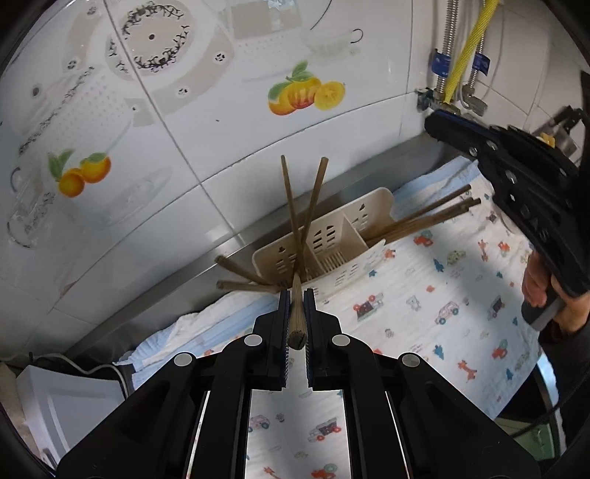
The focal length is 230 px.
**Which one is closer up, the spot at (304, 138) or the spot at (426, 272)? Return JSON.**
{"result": "spot at (304, 138)"}

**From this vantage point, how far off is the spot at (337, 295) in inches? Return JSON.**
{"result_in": 14.5}

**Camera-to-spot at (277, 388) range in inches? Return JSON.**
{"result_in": 2.6}

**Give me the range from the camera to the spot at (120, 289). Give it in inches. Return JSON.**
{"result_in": 10.2}

